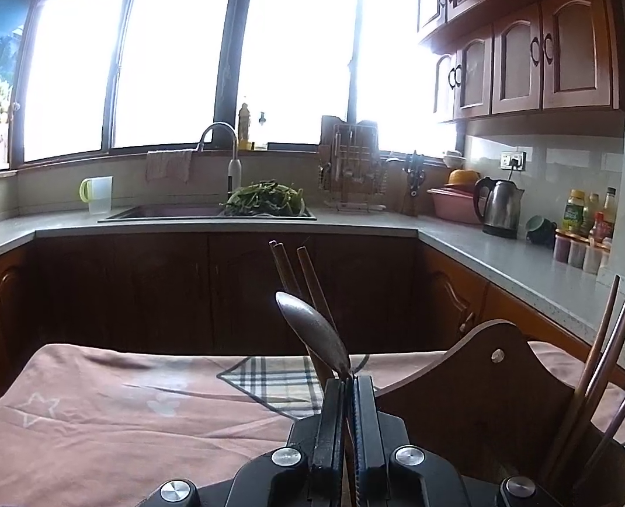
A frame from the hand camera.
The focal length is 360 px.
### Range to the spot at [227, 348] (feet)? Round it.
About 4 feet.

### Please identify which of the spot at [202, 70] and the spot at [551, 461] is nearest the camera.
The spot at [551, 461].

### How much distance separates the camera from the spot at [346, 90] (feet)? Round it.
About 6 feet.

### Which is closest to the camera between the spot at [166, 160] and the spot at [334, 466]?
The spot at [334, 466].

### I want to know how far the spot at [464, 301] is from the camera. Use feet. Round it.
About 3 feet.

